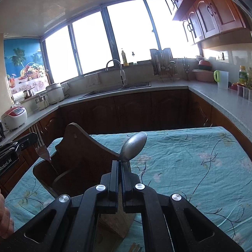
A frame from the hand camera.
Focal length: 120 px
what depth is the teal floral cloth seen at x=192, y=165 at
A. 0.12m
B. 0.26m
B
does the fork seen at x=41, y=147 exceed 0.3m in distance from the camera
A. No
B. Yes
A
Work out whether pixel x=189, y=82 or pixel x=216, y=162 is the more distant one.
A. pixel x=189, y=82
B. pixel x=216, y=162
A
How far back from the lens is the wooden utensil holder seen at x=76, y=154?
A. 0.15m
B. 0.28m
A
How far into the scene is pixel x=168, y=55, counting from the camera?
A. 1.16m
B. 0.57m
A
